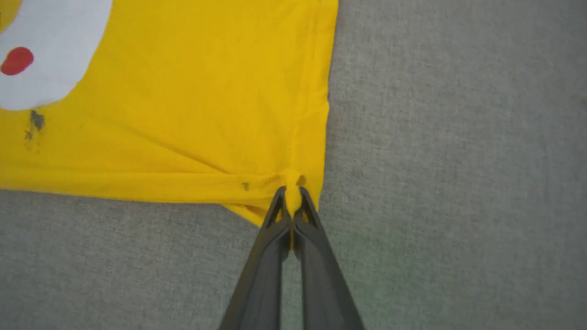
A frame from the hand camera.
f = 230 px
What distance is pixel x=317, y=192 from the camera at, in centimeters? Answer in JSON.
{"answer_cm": 11.9}
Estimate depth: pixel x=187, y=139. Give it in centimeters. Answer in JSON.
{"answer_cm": 12.2}
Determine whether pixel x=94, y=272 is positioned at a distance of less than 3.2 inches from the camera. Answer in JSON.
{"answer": false}
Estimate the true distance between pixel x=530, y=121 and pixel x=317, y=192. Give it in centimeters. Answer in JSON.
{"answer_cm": 14.6}
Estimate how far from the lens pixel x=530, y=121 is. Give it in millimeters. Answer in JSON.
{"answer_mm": 137}
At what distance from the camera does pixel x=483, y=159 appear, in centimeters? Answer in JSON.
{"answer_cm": 12.9}
